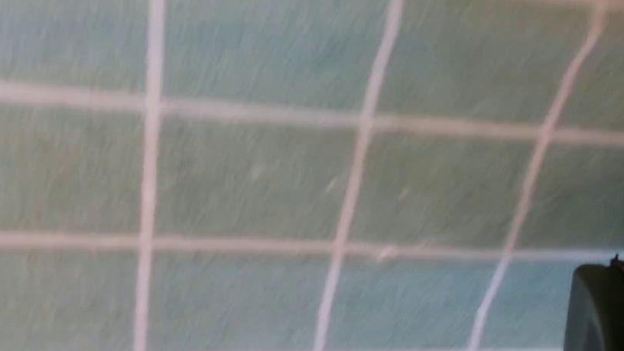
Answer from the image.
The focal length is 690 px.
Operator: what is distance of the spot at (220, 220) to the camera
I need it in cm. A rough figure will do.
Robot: About 17 cm.
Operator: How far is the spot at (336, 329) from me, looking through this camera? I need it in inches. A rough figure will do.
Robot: About 8 in.
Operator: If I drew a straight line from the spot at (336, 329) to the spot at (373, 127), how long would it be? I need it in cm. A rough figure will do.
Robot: It comes to 6 cm.
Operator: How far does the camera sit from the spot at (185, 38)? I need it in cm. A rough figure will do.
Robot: About 14 cm from the camera.
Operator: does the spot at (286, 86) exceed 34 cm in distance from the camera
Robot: No
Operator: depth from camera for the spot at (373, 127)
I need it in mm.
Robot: 166 mm from the camera.
